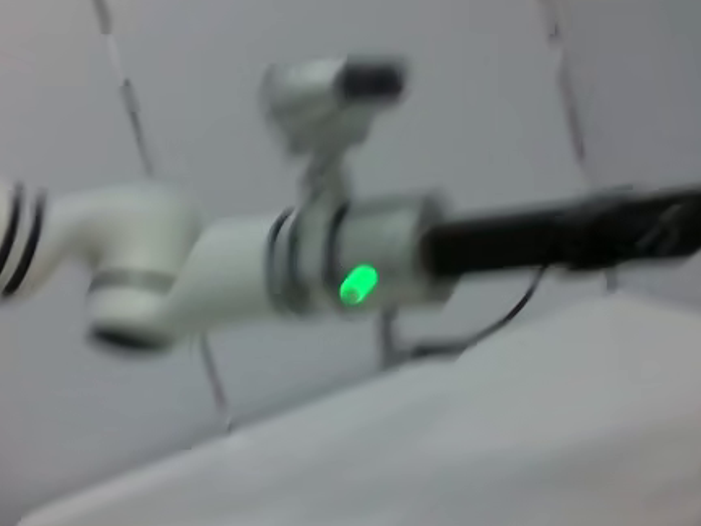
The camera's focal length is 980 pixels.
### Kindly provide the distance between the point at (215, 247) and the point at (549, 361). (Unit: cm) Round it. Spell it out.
forty-one centimetres

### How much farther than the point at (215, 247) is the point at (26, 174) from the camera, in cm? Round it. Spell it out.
twenty-eight centimetres

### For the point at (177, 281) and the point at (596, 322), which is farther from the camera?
the point at (596, 322)

